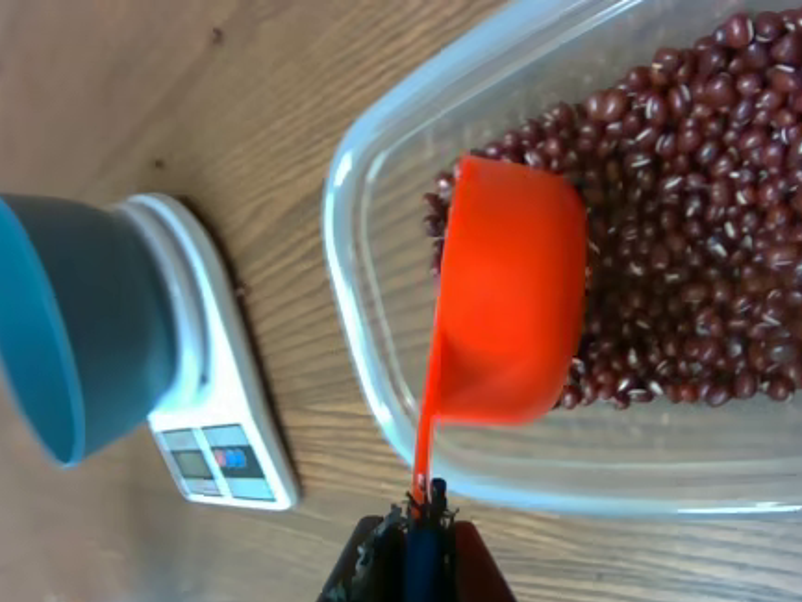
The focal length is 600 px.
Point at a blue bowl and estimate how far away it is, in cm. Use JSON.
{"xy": [67, 278], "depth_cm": 30.1}
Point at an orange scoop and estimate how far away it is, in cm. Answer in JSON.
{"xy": [512, 262], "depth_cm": 12.0}
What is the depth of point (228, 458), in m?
0.397
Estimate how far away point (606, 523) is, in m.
0.232
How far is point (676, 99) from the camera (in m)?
0.149
